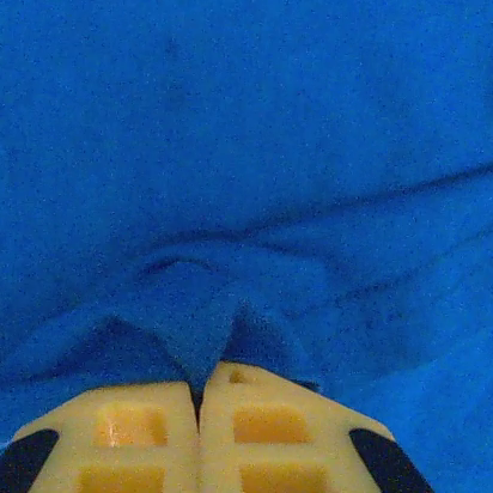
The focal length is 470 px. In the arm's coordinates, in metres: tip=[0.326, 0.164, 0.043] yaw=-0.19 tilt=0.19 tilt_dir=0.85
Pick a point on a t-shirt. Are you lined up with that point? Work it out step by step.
T-shirt: pixel (172, 98)
Where the gripper would land: (194, 321)
Offset right in the image ≈ -0.004 m
Offset up in the image ≈ 0.053 m
Image right, in the arm's axes = (cos(yaw), sin(yaw)) = (cos(-0.19), sin(-0.19)) = (0.982, -0.189)
Image up, in the arm's axes = (-sin(yaw), cos(yaw)) = (0.189, 0.982)
Move = offset right × image right + offset up × image up = -0.004 × (0.982, -0.189) + 0.053 × (0.189, 0.982) = (0.006, 0.053) m
Goal = tip + move = (0.326, 0.164) + (0.006, 0.053) = (0.332, 0.217) m
Length of the move = √(0.006² + 0.053²) = 0.053 m
Lined up (within 0.02 m)? 0.053 ≥ 0.02, so no
